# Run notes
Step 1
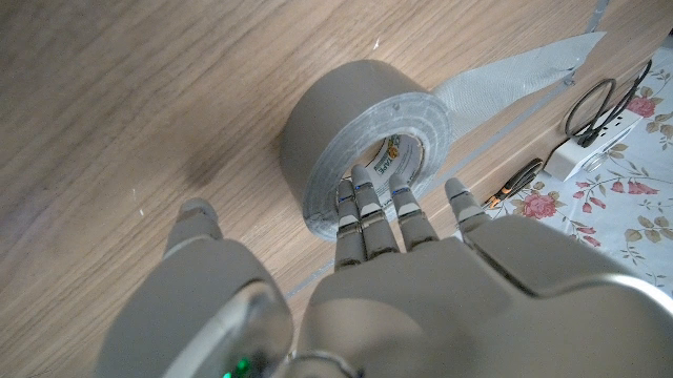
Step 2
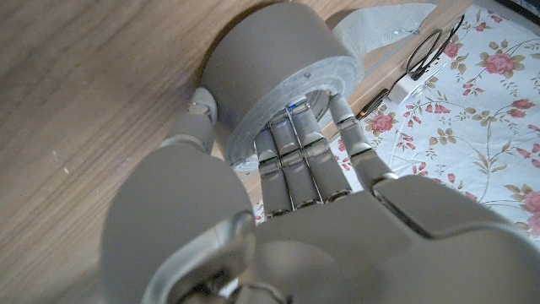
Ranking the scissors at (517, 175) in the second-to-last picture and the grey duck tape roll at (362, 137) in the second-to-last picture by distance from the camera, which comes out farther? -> the scissors
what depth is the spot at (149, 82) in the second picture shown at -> approximately 4.7 inches
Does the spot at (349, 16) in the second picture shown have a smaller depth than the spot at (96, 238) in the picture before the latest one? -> no
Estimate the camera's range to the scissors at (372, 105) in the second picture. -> approximately 18.8 inches
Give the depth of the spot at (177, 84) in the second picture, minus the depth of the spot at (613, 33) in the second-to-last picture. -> -5.7 inches
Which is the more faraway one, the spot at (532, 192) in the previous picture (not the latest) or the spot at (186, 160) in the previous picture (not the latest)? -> the spot at (532, 192) in the previous picture (not the latest)
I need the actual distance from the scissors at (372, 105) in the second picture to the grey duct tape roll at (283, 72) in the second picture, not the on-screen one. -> approximately 17.9 inches
